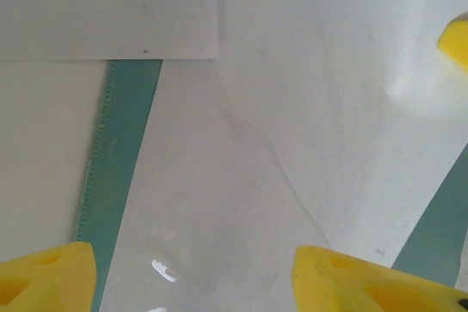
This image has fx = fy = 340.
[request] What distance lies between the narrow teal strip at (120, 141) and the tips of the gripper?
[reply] That's about 6.2 centimetres.
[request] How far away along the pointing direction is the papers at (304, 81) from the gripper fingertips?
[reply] Approximately 12.5 centimetres.
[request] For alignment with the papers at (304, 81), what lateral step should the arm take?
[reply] That's 6.3 centimetres right.
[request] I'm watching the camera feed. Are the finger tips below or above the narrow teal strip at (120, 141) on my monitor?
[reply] The finger tips appear below the narrow teal strip at (120, 141) in the image.
